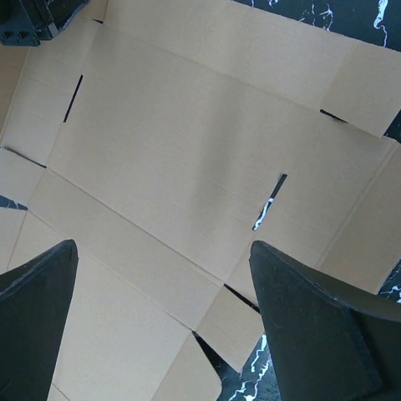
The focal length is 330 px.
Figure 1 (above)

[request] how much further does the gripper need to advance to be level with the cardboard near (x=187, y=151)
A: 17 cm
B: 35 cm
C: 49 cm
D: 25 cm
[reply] A
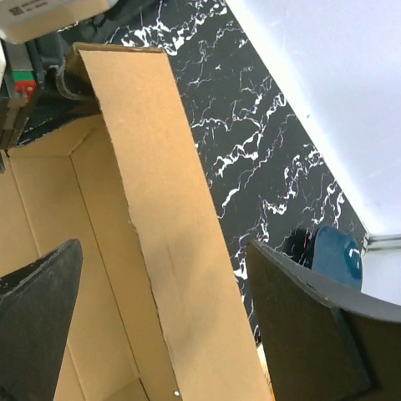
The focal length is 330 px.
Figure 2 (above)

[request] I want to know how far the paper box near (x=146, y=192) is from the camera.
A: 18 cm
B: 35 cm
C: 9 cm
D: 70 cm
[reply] A
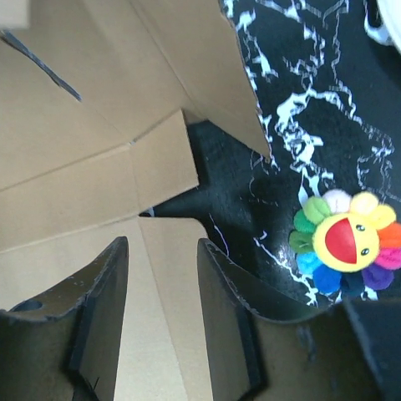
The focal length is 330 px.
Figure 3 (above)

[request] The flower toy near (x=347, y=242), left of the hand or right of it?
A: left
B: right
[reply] B
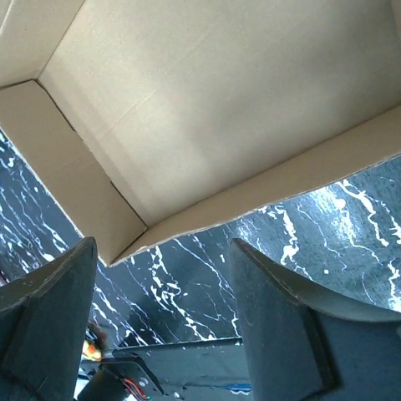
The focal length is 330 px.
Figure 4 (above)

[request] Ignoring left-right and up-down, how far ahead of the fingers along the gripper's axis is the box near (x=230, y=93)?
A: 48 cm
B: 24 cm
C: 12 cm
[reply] C
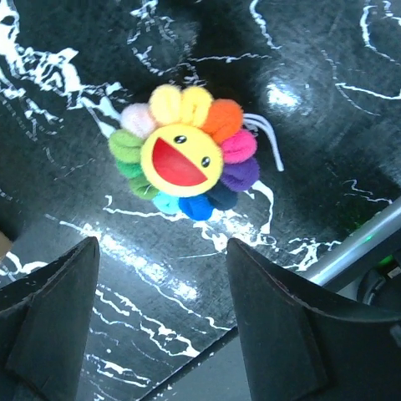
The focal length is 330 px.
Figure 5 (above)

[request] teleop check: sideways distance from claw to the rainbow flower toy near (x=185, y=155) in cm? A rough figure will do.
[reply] right by 1 cm
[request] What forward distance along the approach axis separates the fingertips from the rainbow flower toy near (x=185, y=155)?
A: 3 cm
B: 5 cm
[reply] A
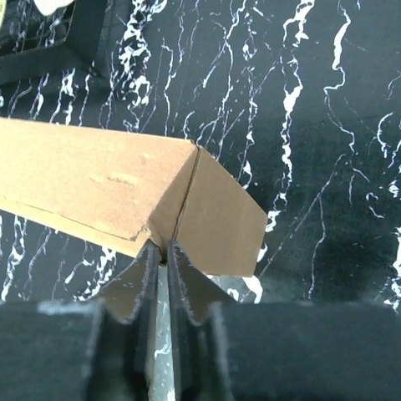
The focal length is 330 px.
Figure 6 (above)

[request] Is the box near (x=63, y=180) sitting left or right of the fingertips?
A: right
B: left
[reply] B
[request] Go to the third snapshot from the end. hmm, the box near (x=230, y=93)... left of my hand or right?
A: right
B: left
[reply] A
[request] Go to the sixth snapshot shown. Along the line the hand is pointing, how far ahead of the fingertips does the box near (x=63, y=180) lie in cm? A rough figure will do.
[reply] 4 cm
